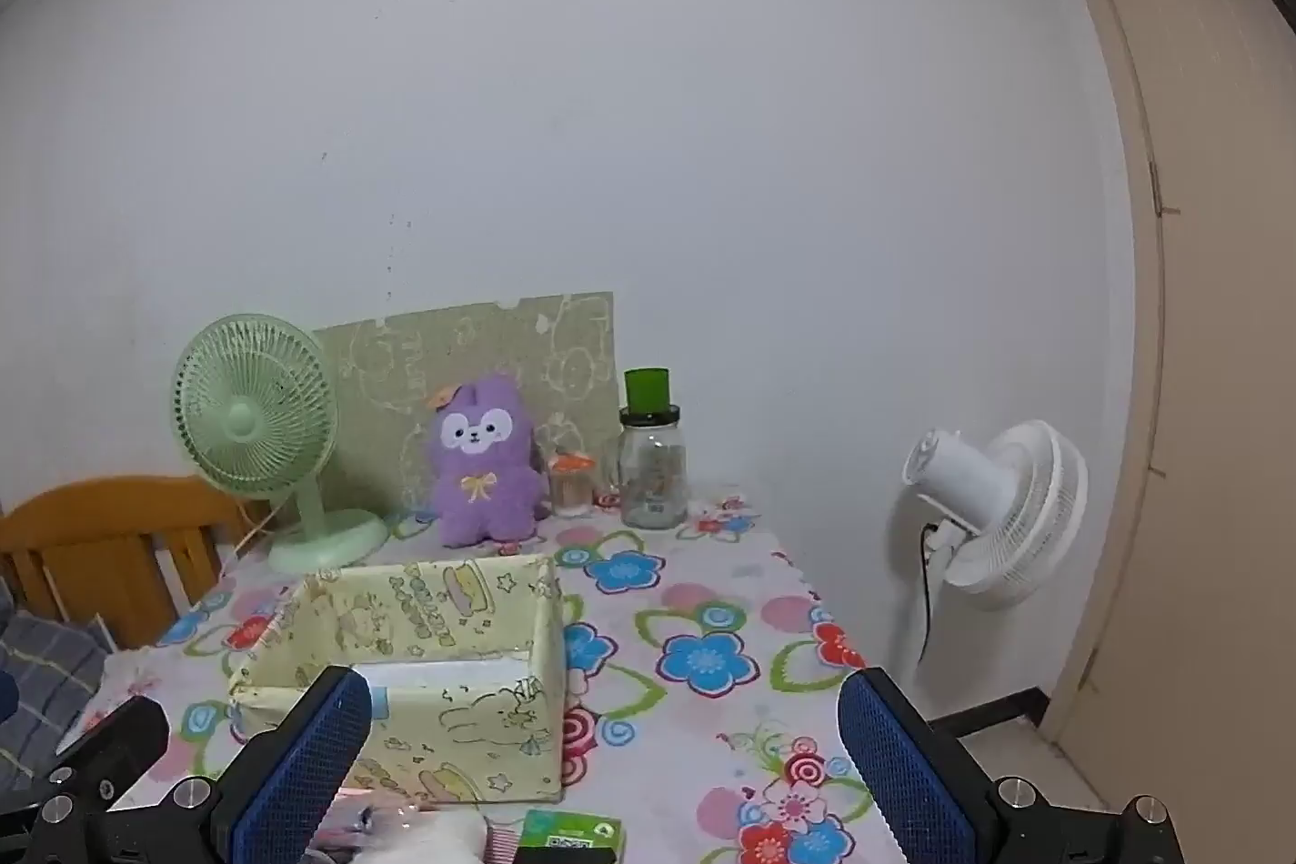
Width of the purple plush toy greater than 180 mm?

nope

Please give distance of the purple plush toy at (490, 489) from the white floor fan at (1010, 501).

686 mm

